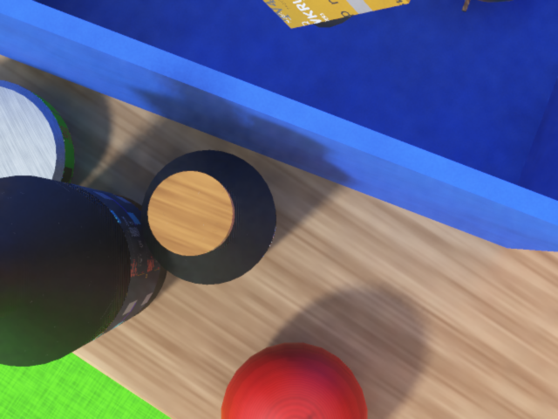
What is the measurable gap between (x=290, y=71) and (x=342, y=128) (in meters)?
0.225

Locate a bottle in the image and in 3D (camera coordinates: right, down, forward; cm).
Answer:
[208, 217], at (-2.5, 0.3, 36.1)

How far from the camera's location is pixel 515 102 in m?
0.590

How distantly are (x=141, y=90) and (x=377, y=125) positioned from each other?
0.169 m

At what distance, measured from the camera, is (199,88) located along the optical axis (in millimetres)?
373

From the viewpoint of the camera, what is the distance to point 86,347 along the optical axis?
1.936 ft

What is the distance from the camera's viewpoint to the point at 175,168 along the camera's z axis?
0.440 metres

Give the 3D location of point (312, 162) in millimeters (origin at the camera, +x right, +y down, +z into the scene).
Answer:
(17, -23, 512)

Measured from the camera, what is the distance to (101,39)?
37.3 centimetres

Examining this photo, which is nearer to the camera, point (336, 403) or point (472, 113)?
point (336, 403)

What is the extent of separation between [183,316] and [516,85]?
235mm

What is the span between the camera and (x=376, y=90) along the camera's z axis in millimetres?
590

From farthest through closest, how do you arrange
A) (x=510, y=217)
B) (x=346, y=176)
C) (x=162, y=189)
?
(x=346, y=176), (x=510, y=217), (x=162, y=189)

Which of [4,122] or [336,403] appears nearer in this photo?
[336,403]

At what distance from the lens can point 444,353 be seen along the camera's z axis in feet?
1.935

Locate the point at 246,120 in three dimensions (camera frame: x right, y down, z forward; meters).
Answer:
(-0.014, -0.037, 0.423)

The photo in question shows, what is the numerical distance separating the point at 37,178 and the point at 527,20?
0.319 m

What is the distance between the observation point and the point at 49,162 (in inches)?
21.94
